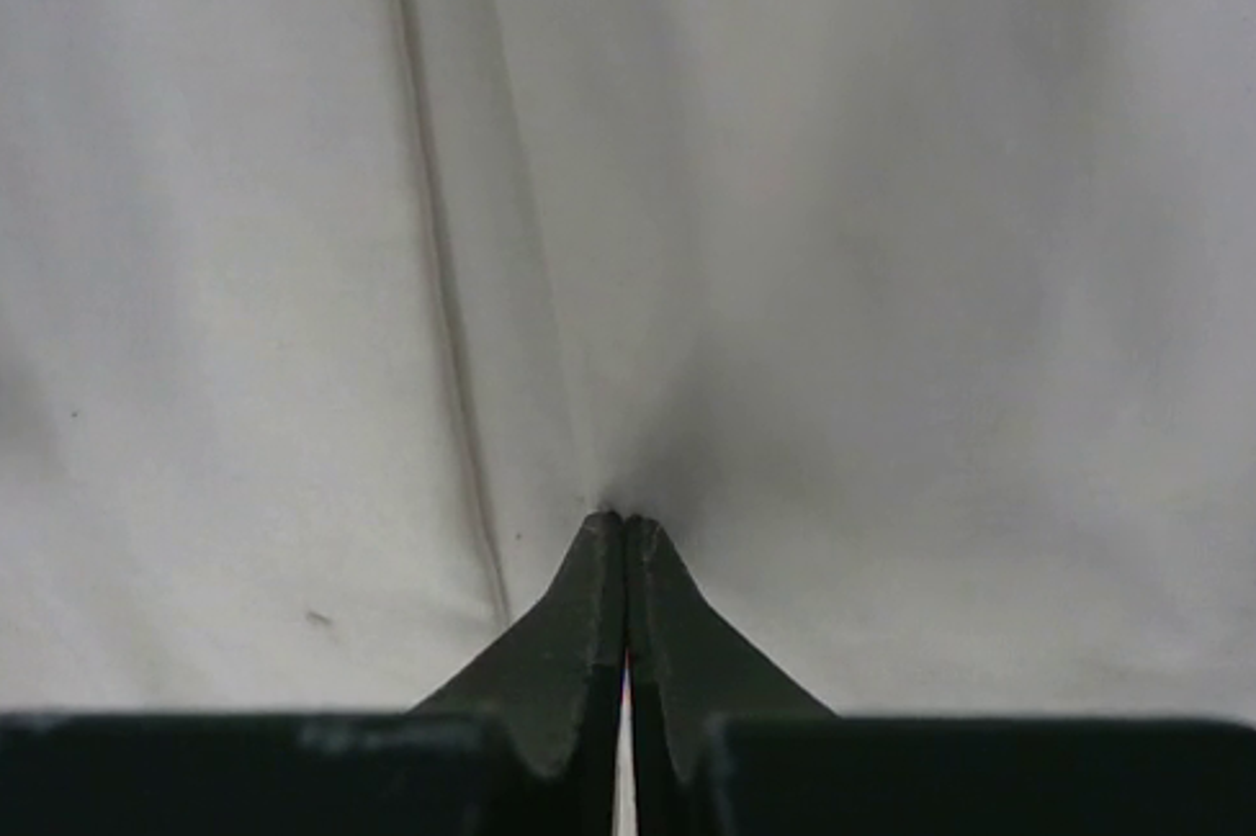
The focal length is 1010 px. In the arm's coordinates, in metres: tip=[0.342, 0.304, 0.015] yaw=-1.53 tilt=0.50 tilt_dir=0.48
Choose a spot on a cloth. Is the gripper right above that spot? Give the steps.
Cloth: at (891, 189)
Going straight down, the gripper lands at: (625, 539)
Gap right in the image ≈ 0.033 m
Gap up in the image ≈ 0.053 m
Image right, in the arm's axes = (cos(yaw), sin(yaw)) = (cos(-1.53), sin(-1.53)) = (0.041, -0.999)
Image up, in the arm's axes = (-sin(yaw), cos(yaw)) = (0.999, 0.041)
Move = gap right × image right + gap up × image up = 0.033 × (0.041, -0.999) + 0.053 × (0.999, 0.041) = (0.054, -0.031) m
Goal = tip + move = (0.342, 0.304) + (0.054, -0.031) = (0.396, 0.273) m
Distance to move = √(0.054² + (-0.031)²) = 0.062 m
Lined up (within 0.02 m)? 0.062 ≥ 0.02, so no
